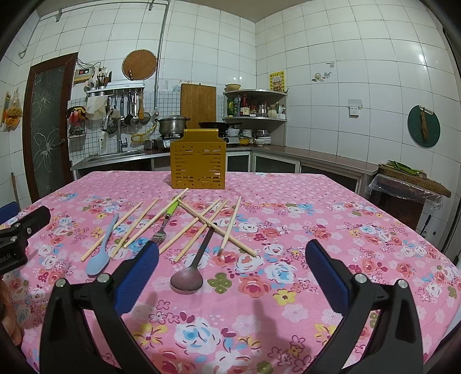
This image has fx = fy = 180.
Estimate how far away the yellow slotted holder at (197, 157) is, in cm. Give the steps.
Real size ≈ 15.1 cm
Edge pixels: (170, 158), (225, 159)
Size in pixels = √((225 - 170)² + (159 - 158)²) = 55 px
Depth = focal length · real size / size in pixels = 180 · 15.1 / 55 = 49.4 cm
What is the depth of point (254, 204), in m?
0.393
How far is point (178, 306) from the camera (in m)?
0.145
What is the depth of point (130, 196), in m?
0.409
